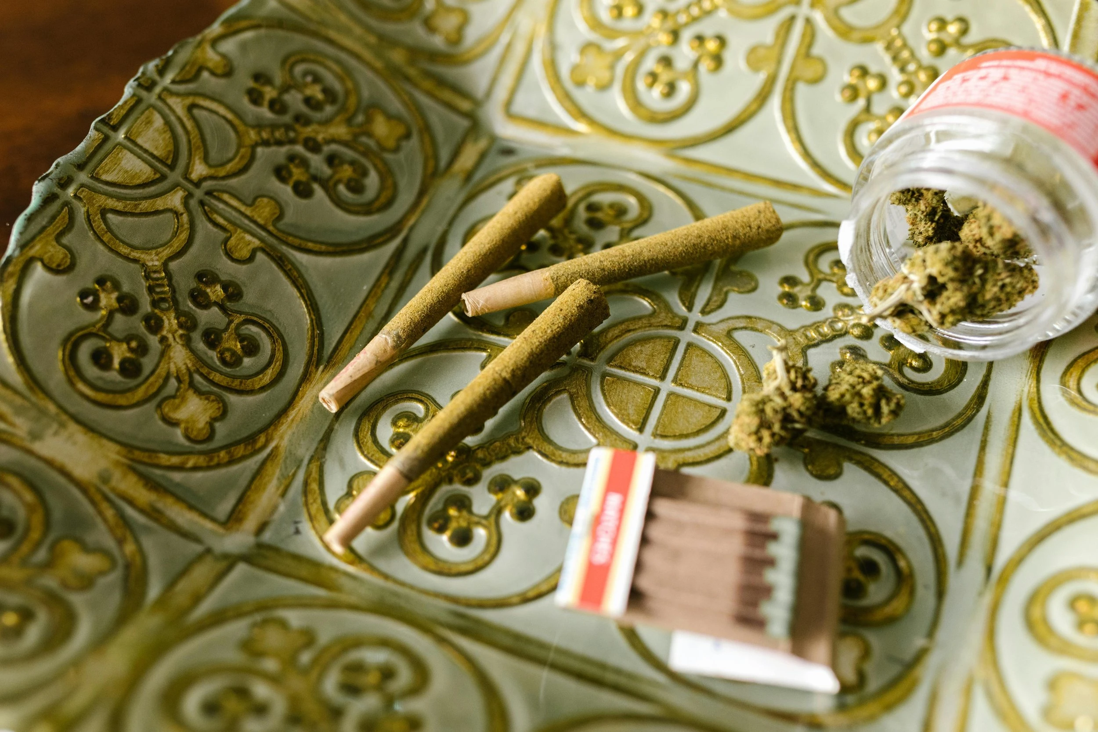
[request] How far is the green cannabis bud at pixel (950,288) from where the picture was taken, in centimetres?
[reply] around 24.5 cm
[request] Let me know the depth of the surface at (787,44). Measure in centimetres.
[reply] around 31.2 cm
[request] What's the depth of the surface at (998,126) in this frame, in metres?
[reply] around 0.235 m
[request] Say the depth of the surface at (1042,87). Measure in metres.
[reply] around 0.235 m
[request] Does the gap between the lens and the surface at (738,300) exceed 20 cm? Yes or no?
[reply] yes
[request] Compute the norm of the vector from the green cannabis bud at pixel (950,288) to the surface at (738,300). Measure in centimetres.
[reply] around 5.9 cm
